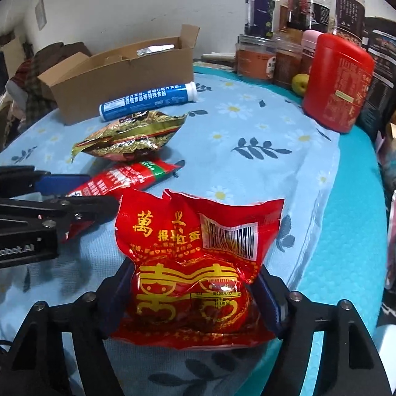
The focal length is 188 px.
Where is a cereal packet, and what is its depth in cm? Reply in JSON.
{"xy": [129, 137], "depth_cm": 14.4}
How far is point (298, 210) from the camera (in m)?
0.13
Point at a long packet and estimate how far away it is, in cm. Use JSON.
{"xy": [123, 181], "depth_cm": 14.2}
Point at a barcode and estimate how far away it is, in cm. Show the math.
Position in the image: (229, 237)
Edge pixels: (202, 233), (257, 242)
Apparent size = √((257 - 202)² + (242 - 233)²) = 56 px
True size ≈ 2.7 cm
Distance from the camera = focal length × true size / apparent size = 188 × 2.7 / 56 = 9.1 cm
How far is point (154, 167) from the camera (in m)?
0.15
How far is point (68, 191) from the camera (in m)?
0.14
